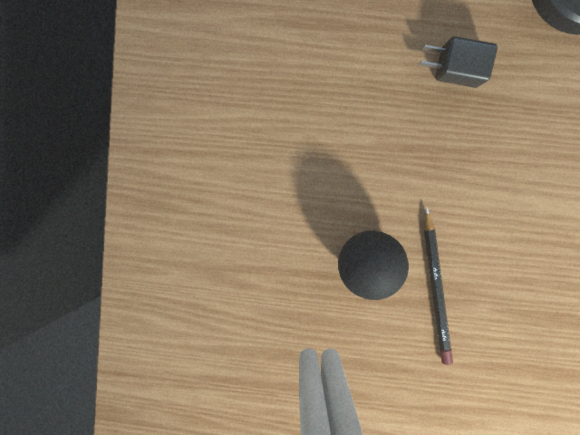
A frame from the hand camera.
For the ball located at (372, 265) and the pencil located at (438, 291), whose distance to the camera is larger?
The more distant is the pencil.

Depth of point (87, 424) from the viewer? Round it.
Close to 120cm.

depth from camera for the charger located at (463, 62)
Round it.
28cm from the camera.

